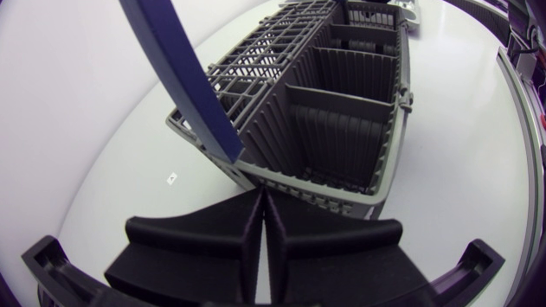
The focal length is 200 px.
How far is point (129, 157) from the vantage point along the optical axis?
339mm

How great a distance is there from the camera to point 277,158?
153mm

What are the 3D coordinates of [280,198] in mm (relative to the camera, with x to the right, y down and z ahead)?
(4, 20, 85)

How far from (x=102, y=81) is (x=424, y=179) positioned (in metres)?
0.708

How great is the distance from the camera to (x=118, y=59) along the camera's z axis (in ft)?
1.266

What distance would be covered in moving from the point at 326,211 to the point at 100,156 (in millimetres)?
614

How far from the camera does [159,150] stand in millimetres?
311

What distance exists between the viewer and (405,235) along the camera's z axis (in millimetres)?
139

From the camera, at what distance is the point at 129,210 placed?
258 millimetres

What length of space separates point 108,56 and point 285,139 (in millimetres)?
572

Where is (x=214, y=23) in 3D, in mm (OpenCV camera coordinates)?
(-220, -489, 600)

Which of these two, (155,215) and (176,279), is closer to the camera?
(176,279)

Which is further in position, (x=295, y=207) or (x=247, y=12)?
(x=247, y=12)

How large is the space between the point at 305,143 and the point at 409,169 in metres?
0.117

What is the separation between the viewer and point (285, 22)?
0.175 metres

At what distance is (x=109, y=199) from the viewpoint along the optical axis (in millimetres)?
292

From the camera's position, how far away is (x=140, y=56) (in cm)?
43.9

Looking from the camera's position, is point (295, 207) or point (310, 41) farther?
point (310, 41)

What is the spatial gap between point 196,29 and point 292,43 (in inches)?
23.91

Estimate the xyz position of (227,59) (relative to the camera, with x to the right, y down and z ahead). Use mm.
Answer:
(-41, -85, 160)

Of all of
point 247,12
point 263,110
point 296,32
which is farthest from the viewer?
point 247,12

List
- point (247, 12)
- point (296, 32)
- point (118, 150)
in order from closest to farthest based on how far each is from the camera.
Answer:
point (296, 32), point (118, 150), point (247, 12)

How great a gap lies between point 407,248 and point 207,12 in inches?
32.31
